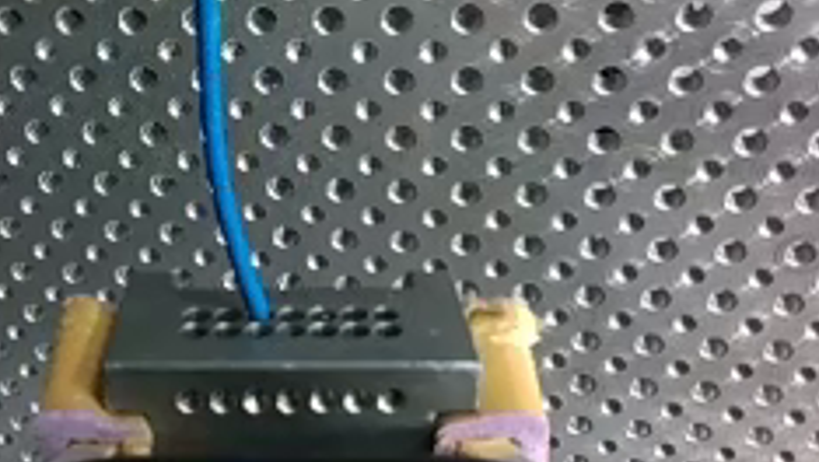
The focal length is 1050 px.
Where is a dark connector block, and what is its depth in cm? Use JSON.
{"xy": [288, 344], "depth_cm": 11.6}
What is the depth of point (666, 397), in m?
0.365
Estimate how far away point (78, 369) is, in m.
0.120
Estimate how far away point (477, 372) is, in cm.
11.3
